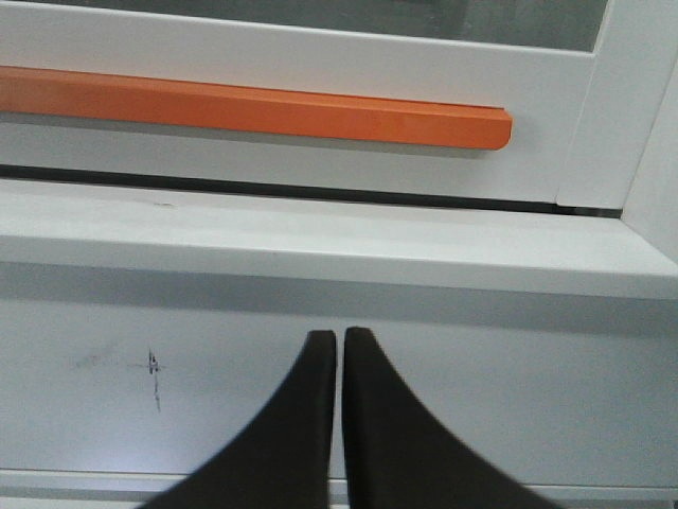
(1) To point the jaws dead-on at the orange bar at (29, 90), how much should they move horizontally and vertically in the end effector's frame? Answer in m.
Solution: 0.18 left and 0.04 up
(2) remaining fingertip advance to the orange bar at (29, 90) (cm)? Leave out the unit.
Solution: 22
